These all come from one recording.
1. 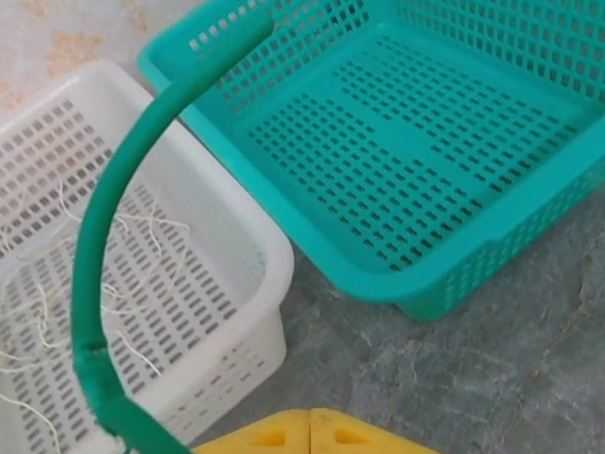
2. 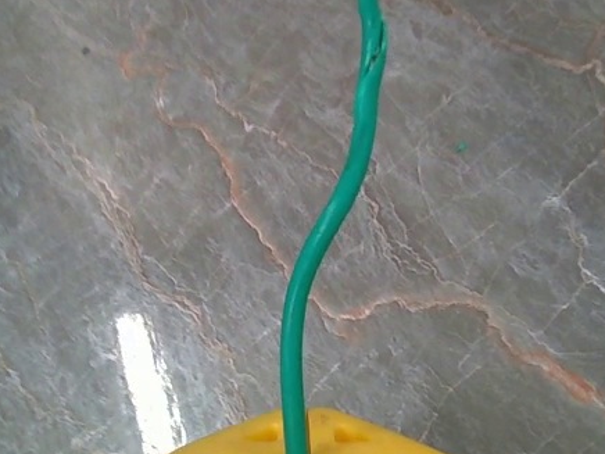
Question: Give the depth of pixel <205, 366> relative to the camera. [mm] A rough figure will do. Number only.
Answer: 170

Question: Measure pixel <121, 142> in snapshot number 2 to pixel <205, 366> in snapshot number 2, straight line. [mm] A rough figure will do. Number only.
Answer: 96

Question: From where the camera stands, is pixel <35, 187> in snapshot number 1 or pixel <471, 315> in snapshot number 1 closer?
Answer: pixel <471, 315> in snapshot number 1

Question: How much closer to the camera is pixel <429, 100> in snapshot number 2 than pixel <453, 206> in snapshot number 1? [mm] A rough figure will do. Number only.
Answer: 183

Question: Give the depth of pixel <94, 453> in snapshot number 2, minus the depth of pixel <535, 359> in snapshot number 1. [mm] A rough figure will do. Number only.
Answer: -129

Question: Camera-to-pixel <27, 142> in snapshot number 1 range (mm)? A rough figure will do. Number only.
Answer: 477

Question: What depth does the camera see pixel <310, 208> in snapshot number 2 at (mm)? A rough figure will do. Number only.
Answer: 184

